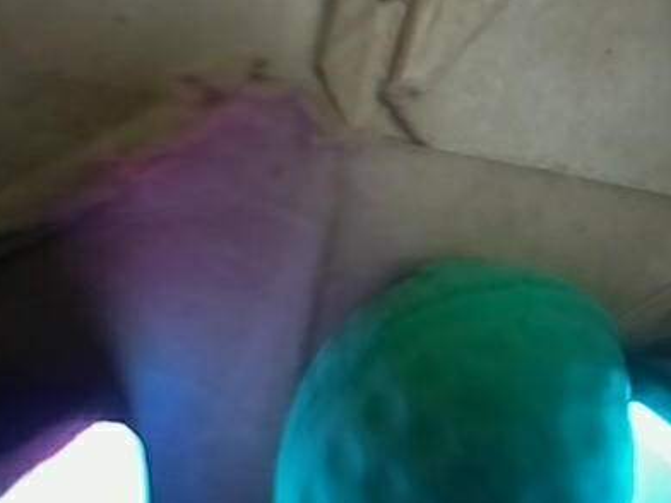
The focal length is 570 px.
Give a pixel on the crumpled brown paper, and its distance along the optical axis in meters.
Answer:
[646, 59], 0.058 meters

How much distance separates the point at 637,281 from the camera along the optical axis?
0.06 metres

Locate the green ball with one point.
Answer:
(456,459)

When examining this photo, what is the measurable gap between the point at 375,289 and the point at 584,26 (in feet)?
0.12

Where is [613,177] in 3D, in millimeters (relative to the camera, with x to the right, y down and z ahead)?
(31, -8, 61)

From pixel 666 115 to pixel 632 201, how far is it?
1.0 centimetres

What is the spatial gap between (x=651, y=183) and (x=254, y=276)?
0.148ft

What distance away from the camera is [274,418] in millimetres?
65

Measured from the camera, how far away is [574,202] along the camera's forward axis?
61mm

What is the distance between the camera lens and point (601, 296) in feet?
0.21

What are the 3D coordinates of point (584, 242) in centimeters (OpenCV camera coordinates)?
(2.8, -0.1, 6.3)

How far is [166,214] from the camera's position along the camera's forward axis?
0.06 m

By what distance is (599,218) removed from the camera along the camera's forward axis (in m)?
0.06

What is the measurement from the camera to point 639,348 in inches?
2.62

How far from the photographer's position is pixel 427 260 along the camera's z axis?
6.2cm
